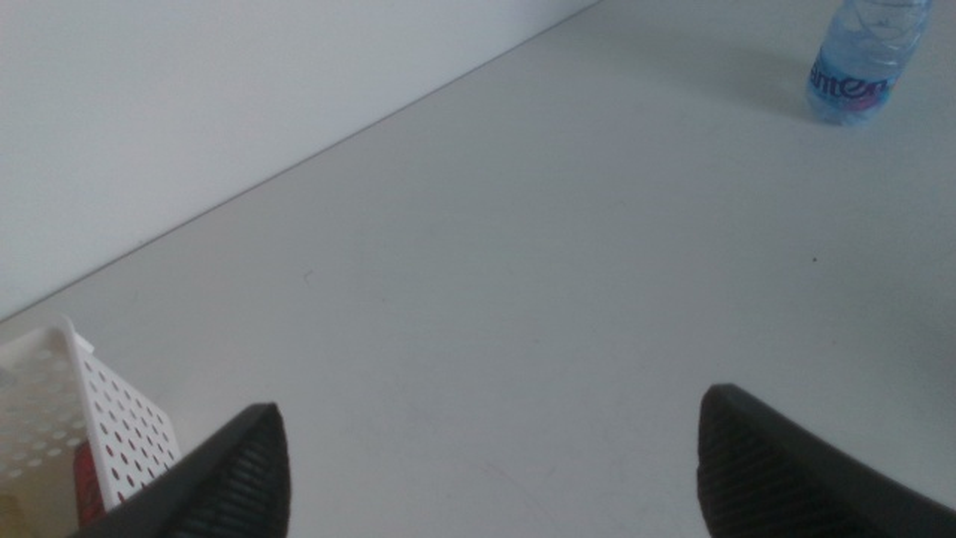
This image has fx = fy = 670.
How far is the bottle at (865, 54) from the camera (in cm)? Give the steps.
Physical size: about 6.1 cm
Edges: (828, 35), (901, 72)
Size in pixels = sqrt((901 - 828)^2 + (72 - 35)^2) = 82 px
Depth = focal length * physical size / size in pixels = 670 * 6.1 / 82 = 49.8 cm
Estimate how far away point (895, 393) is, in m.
0.458
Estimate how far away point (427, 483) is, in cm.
47.2
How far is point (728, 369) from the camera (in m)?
0.482
